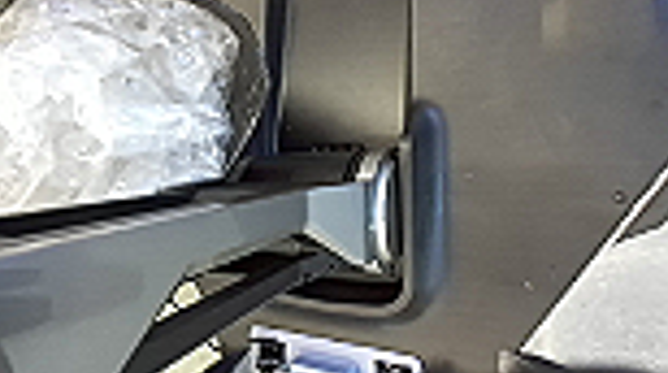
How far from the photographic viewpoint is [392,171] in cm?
37.4

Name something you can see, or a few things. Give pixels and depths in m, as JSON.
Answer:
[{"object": "white crumpled mass", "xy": [93, 97], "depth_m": 0.237}]

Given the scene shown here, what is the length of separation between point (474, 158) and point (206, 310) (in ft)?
0.95

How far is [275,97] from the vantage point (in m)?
0.53

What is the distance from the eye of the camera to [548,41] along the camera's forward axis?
1.203 feet

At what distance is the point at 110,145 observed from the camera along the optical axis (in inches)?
9.66

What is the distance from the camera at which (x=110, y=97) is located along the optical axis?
0.24 metres

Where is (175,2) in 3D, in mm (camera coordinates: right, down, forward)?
(-116, -135, 282)

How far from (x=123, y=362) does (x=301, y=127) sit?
1.300 feet

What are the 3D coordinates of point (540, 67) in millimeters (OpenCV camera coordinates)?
(192, -112, 370)

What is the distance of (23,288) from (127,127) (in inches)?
5.89

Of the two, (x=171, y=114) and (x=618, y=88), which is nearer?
(x=171, y=114)

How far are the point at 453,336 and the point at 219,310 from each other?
26.8 cm

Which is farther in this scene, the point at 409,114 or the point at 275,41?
the point at 275,41

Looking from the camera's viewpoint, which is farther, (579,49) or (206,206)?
(579,49)

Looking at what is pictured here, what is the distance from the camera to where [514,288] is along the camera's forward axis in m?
0.37

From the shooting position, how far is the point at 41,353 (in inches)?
4.92

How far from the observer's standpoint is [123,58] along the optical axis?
0.25 metres
